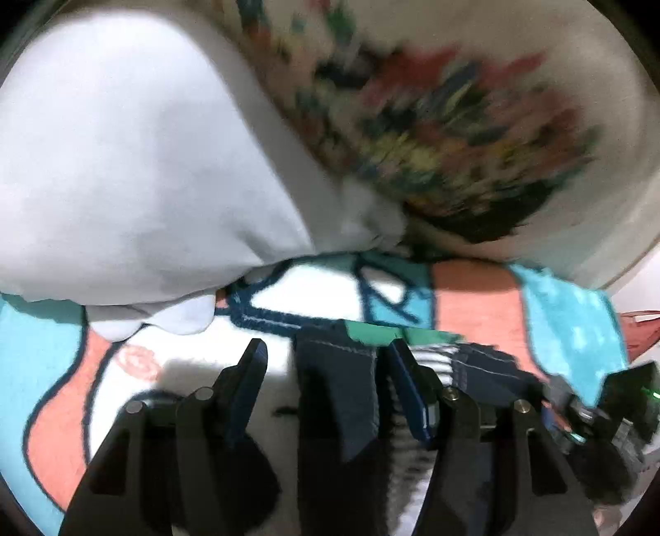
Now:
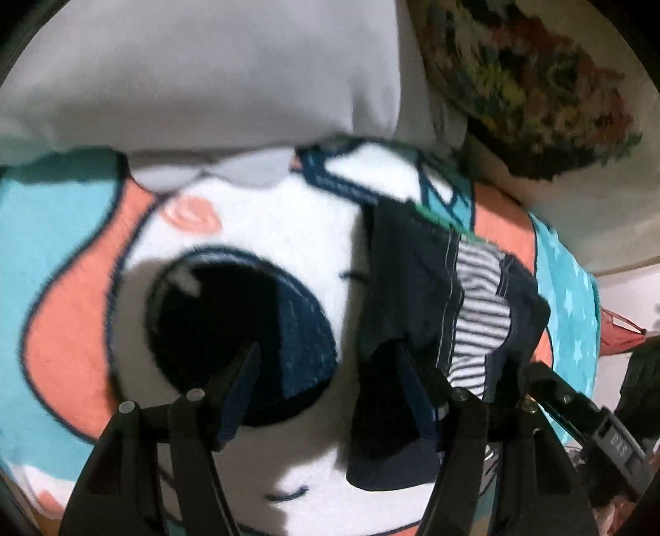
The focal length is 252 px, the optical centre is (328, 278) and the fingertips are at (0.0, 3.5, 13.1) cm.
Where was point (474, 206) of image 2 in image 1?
[433, 294]
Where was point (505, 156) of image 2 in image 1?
[453, 228]
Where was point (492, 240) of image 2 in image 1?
[459, 325]
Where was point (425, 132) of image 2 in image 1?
[354, 234]
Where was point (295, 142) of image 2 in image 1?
[212, 288]
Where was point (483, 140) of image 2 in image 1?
[424, 218]
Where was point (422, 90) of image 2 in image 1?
[327, 195]
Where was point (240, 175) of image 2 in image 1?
[171, 325]
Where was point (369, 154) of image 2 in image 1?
[297, 275]
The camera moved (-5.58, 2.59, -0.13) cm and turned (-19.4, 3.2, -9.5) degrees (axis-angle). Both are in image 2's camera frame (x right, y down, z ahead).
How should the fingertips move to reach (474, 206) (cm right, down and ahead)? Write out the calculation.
In image 1: (433, 294)
Lens distortion: too large to triangulate
Estimated depth: about 19.7 cm
Right of the camera: about 13.4 cm
Down from the camera: about -6.6 cm
From the fingertips = (right, down, depth) - fingertips = (13.4, -6.6, 19.7) - (0.0, 3.5, 13.1) = (13.4, -10.1, 6.6) cm
Between the fingers? no
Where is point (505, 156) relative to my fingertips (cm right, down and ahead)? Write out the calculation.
In image 1: (453, 228)
Lens distortion: too large to triangulate
Estimated depth: about 15.1 cm
Right of the camera: about 14.5 cm
Down from the camera: about -10.0 cm
From the fingertips = (right, down, depth) - fingertips = (14.5, -10.0, 15.1) - (0.0, 3.5, 13.1) = (14.5, -13.5, 2.0) cm
Between the fingers? no
